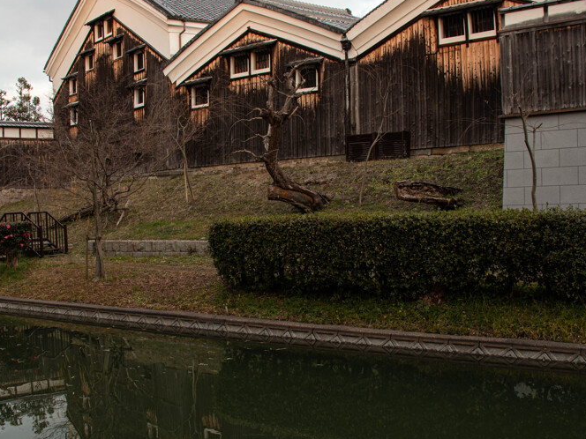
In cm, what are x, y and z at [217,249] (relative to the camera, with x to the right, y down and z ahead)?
(-134, 52, 1041)

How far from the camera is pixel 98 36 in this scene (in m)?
27.1

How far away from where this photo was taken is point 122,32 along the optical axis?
84.1ft

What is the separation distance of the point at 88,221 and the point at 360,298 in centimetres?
1342

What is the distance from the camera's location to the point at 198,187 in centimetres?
1928

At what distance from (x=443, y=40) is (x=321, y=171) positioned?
4.77 m

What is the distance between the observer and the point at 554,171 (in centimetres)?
1102

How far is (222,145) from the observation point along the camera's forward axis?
68.2 ft

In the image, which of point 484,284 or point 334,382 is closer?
point 334,382

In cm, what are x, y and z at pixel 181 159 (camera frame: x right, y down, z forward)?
(-424, -229, 2228)

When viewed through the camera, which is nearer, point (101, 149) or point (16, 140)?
point (101, 149)

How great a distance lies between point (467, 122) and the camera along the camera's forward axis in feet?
52.2

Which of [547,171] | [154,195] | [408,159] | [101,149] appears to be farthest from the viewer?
[154,195]

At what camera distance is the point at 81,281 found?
496 inches

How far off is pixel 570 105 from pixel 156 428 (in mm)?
9236

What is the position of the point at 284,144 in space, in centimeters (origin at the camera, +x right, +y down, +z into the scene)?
(-29, -244, 1927)

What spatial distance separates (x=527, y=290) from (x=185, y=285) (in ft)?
19.5

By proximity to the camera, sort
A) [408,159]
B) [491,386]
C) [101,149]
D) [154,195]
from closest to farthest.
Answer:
[491,386], [101,149], [408,159], [154,195]

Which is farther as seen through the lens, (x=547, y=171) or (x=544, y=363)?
(x=547, y=171)

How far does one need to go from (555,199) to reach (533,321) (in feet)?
13.3

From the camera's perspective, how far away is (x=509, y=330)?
7.66 metres

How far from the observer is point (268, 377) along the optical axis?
6.89m

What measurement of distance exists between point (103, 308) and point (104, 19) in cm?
1996
